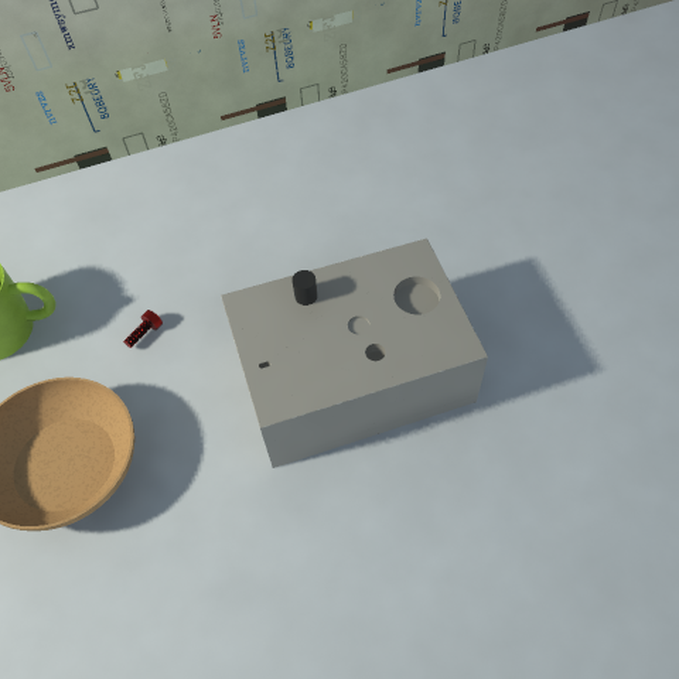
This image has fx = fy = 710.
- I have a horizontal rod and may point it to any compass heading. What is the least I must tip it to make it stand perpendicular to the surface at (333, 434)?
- 0 degrees
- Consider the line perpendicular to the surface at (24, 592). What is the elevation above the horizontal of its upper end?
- 90 degrees
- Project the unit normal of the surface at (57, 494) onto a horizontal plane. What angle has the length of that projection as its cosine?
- 90 degrees
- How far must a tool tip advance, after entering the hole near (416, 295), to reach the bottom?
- 1 cm
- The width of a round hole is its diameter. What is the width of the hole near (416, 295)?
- 4 cm
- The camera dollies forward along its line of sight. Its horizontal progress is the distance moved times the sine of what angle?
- 33 degrees
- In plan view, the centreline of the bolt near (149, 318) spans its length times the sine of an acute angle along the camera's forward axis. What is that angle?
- 55 degrees
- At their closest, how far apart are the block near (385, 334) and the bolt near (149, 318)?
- 7 cm
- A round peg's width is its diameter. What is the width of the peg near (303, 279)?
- 2 cm
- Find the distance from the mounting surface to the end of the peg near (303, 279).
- 2 cm
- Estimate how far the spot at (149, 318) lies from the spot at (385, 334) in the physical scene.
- 23 cm
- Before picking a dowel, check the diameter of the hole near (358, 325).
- 2 cm
